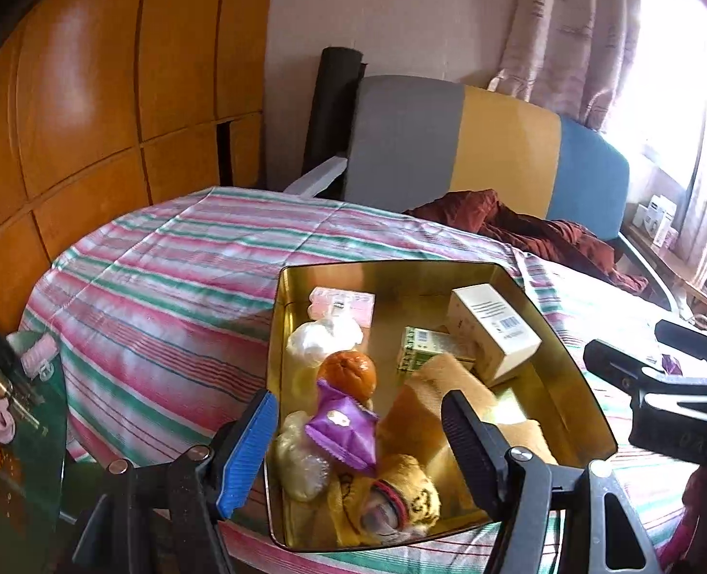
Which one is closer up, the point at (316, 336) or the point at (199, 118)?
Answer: the point at (316, 336)
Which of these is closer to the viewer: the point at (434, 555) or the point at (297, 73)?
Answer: the point at (434, 555)
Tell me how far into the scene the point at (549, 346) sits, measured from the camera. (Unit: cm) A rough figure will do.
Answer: roughly 26 cm
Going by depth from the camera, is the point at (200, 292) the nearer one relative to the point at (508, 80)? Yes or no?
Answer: yes
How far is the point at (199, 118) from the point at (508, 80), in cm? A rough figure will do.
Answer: roughly 119 cm
